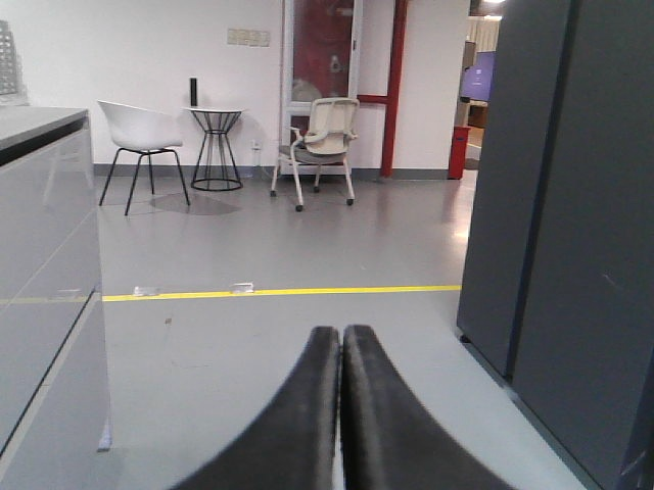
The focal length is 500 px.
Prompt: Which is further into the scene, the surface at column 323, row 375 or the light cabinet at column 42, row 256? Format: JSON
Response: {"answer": "light cabinet at column 42, row 256"}

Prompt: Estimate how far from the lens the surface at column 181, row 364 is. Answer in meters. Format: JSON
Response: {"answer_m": 1.8}

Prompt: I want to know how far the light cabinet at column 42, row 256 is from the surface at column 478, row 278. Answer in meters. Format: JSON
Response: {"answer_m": 1.5}

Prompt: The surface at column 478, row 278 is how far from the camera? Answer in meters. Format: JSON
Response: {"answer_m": 1.9}

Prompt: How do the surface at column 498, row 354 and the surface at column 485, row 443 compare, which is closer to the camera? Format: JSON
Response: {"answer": "surface at column 485, row 443"}

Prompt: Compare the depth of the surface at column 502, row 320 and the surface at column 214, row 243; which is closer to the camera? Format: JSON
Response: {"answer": "surface at column 502, row 320"}

